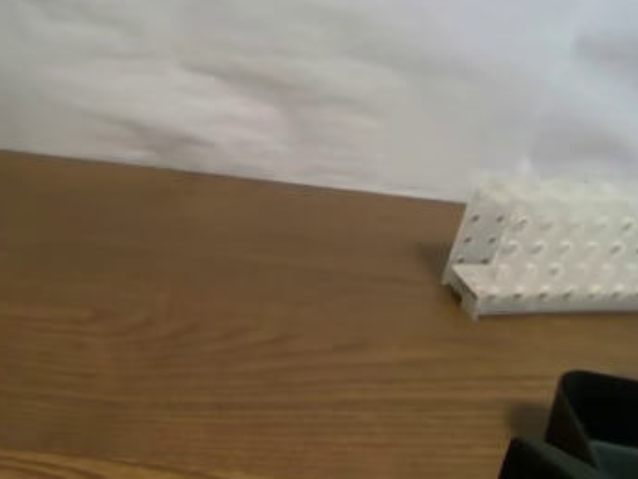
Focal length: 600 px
far object pixel (429, 235) vs pixel (516, 226): Pixel (429, 235).
3D distance between pixel (54, 245) and pixel (481, 298): 13.2 inches.
foreground pick, pixel (463, 108) vs pixel (550, 343): Pixel (550, 343).
pixel (54, 245) depth estimate: 17.9 inches.
distance from camera to pixel (481, 298): 19.0 inches.
pixel (489, 380) observed depth: 16.6 inches.
